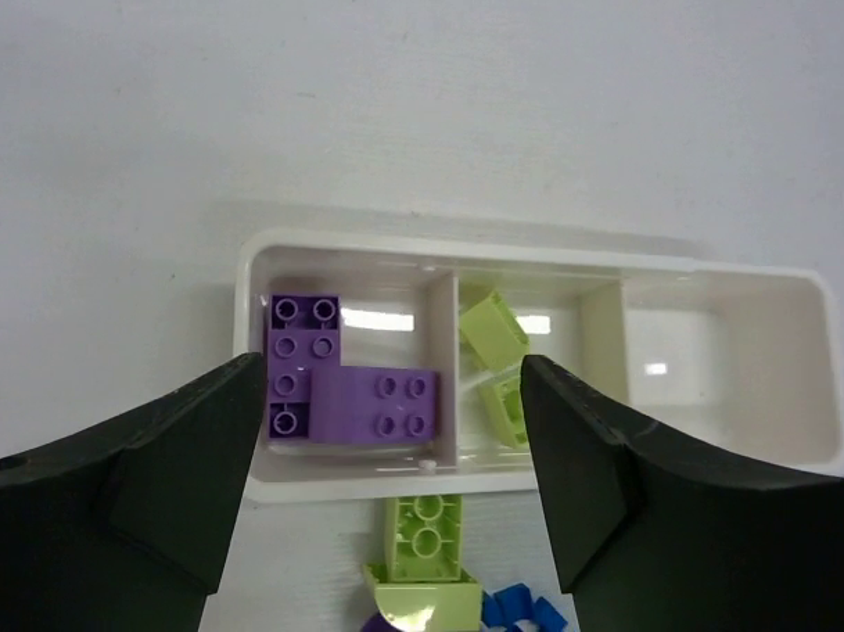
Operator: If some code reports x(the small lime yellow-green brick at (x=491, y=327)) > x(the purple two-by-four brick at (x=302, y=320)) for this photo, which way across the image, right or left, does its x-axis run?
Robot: right
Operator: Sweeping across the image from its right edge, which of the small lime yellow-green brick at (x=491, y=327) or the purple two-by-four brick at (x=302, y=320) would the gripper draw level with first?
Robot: the small lime yellow-green brick
